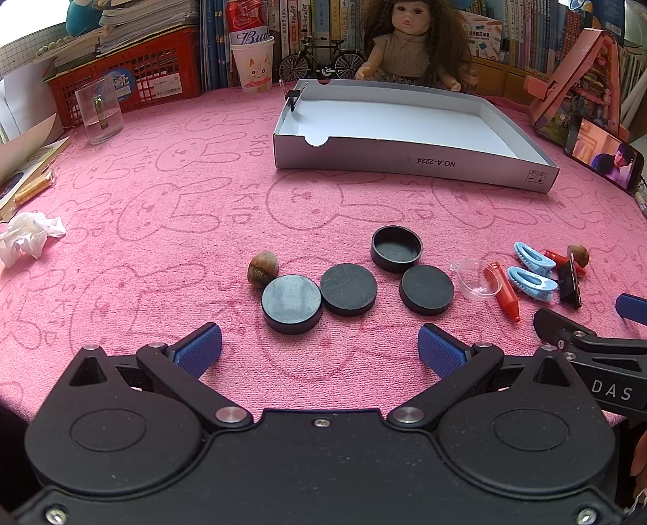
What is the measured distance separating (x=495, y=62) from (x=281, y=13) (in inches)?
17.83

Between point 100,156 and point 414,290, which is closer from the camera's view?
point 414,290

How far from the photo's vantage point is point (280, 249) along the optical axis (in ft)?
0.677

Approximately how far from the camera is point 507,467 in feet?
0.120

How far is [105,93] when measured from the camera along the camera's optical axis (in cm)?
33.9

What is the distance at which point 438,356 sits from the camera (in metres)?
0.120

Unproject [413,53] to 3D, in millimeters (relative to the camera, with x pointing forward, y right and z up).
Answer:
(418, 158, 347)

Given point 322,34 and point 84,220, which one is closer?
point 84,220

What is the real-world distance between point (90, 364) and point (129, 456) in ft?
0.149

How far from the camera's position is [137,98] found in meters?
0.484

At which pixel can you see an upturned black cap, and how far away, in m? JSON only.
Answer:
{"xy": [396, 248], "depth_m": 0.198}

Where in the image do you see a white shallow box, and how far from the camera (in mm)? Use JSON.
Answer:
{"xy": [409, 161], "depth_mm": 262}

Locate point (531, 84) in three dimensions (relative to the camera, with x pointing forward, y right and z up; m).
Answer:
(0.381, 0.379, 0.309)

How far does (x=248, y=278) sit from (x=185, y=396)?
0.117 metres

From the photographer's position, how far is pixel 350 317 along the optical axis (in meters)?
0.170

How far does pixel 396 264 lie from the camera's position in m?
0.185

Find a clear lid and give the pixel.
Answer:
(476, 278)

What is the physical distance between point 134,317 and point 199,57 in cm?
53.9

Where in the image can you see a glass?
[98, 111]

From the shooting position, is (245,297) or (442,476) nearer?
(442,476)

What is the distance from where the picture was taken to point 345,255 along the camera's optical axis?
20.2 cm
